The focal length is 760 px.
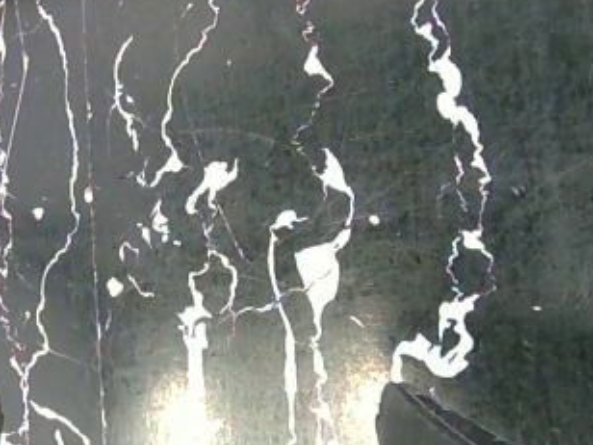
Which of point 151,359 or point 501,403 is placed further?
point 151,359

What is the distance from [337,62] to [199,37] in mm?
52

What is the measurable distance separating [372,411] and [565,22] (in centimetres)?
11.3

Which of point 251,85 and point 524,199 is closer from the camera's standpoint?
point 524,199

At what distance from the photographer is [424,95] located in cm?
21.9

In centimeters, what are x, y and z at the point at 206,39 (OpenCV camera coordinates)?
(-3.0, -6.0, 25.5)

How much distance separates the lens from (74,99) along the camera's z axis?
281 mm

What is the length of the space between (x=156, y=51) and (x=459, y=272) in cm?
12.9

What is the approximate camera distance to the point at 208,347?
24.4cm

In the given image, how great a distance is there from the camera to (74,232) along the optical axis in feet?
0.91

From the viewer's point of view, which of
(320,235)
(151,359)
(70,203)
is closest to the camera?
(320,235)

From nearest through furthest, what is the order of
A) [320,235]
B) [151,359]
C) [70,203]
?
[320,235] → [151,359] → [70,203]

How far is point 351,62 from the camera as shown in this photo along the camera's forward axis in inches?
9.05

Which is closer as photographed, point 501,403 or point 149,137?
point 501,403

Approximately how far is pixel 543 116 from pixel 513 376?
67mm

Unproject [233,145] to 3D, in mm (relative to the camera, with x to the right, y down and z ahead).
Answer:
(-21, -24, 246)

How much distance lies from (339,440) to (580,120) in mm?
107

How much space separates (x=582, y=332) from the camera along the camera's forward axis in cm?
19.4

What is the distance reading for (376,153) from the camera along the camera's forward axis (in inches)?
8.81

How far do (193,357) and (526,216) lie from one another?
11.2 centimetres

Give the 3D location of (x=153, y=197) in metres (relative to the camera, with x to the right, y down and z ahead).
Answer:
(-0.050, -0.009, 0.260)

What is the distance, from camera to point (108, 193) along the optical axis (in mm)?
269

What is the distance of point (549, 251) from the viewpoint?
20.0 cm
